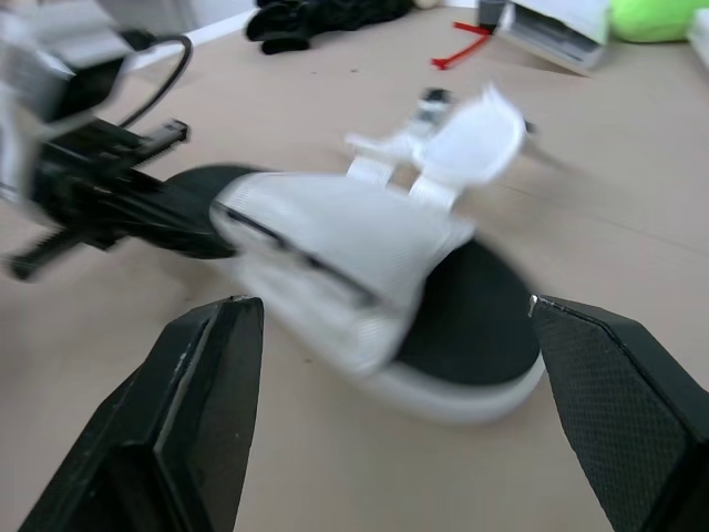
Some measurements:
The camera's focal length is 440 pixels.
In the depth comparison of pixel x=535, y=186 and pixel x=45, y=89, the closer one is pixel x=45, y=89.
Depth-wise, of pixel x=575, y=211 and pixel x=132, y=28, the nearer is pixel x=132, y=28.
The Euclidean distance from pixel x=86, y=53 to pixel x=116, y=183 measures 6.1 centimeters.
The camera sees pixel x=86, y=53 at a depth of 18.8 centimeters.
